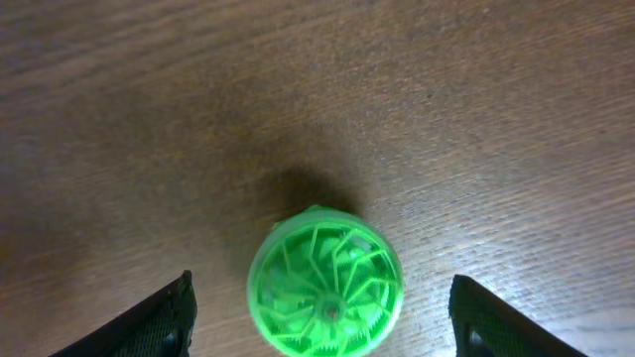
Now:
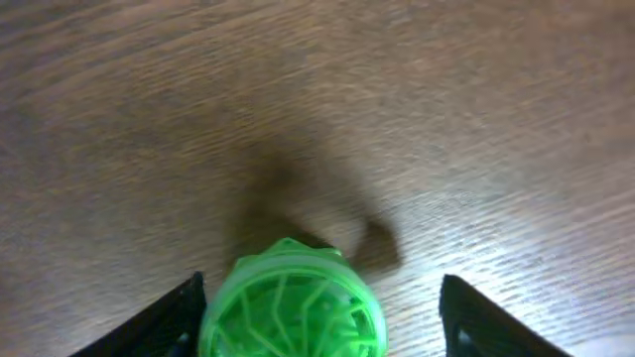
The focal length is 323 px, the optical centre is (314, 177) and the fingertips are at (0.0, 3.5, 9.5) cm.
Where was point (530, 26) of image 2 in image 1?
[556, 35]
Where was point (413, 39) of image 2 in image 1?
[459, 42]
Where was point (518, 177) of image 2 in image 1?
[542, 163]
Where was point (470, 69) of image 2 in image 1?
[505, 70]
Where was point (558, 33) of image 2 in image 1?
[580, 42]
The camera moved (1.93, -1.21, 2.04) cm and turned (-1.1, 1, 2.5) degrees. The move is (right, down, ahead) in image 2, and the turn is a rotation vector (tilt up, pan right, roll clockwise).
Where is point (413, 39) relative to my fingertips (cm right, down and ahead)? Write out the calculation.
Match in image 1: (459, 42)
Lens distortion: small
Without the rotation = (459, 42) rotated by (1.1, -1, -2.5) degrees = (447, 30)
Shift in x = 447 - 413 = 34 px
Pixels from centre = 447 - 314 = 133 px
Depth = (focal length · move right - pixels from centre · move ahead) / shift = (323 · 1.93 - 133 · 2.04) / 34 = (623.39 - 271.32) / 34 = 352.07 / 34 = 10.4 cm
Right of the camera = (x - centre x) · depth / focal length = (413 - 314) · 10.4 / 323 = 3.2 cm
Down from the camera = (y - centre y) · depth / focal length = (39 - 177) · 10.4 / 323 = -4.4 cm
Offset = (right, down, depth) - fingertips = (3.2, -4.4, 10.4) - (0.0, 3.5, 9.5) = (3.2, -7.9, 0.9) cm
Between the fingers? no
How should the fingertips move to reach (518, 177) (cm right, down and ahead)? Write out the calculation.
Match in image 1: (542, 163)
Lens distortion: small
Without the rotation = (542, 163) rotated by (1.1, -1, -2.5) degrees = (533, 147)
Shift in y = 147 - 177 = -30 px
Pixels from centre = 147 - 177 = -30 px
Depth = (focal length · move down - pixels from centre · move ahead) / shift = (323 · (-1.21) - (-30) · 2.04) / (-30) = (-390.83 - (-61.2)) / (-30) = -329.63 / (-30) = 11.0 cm
Right of the camera = (x - centre x) · depth / focal length = (518 - 314) · 11.0 / 323 = 6.9 cm
Down from the camera = (y - centre y) · depth / focal length = (177 - 177) · 11.0 / 323 = 0.0 cm
Offset = (right, down, depth) - fingertips = (6.9, 0.0, 11.0) - (0.0, 3.5, 9.5) = (6.9, -3.5, 1.5) cm
Between the fingers? no
